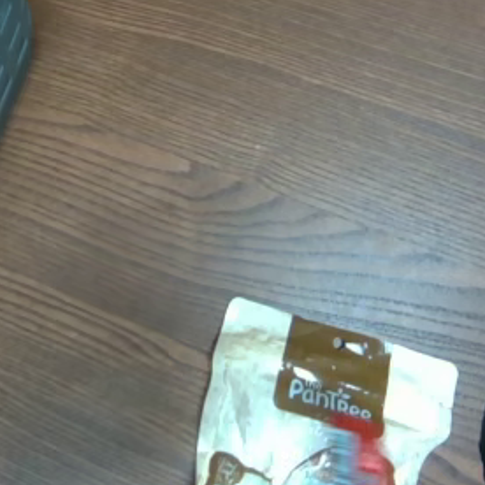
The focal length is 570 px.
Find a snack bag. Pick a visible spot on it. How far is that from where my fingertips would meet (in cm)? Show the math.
Where the fingertips would meet: at (165, 409), depth ≈ 9.5 cm
Snack bag: at (331, 401), depth ≈ 36.3 cm
Forward = object depth - fingertip depth = 36.3 - 9.5 = 26.8 cm
Right of the fingertips ≈ 10.3 cm
Down from the fingertips ≈ 9.0 cm
Total distance = √(forward² + right² + down²) = √(26.8² + 10.3² + 9.0²) = 30.1 cm
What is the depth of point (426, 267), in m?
0.394
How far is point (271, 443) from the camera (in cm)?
36.1
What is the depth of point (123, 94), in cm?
43.4
